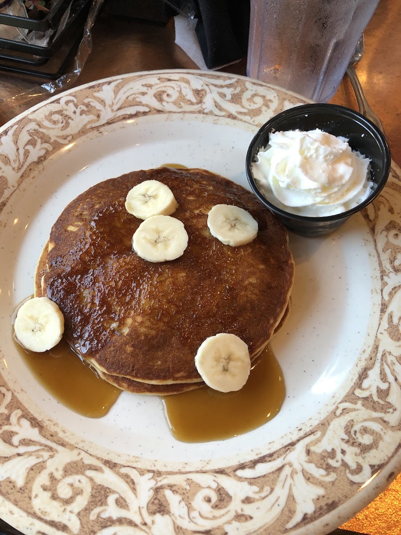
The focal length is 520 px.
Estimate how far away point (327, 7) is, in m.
0.314
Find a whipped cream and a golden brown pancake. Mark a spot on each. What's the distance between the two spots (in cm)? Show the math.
Whipped cream: pixel (312, 173), depth ≈ 27.5 cm
Golden brown pancake: pixel (164, 294), depth ≈ 28.0 cm
Gap across the image ≈ 10.1 cm
Depth gap = 28.0 - 27.5 = 0.5 cm
Distance = √(gap across the image² + depth gap²) = √(10.1² + 0.5²) = 10.1 cm
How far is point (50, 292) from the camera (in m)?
0.288
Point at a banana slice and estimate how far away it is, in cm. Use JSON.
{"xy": [223, 362], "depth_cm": 26.9}
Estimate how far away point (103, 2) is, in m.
0.400
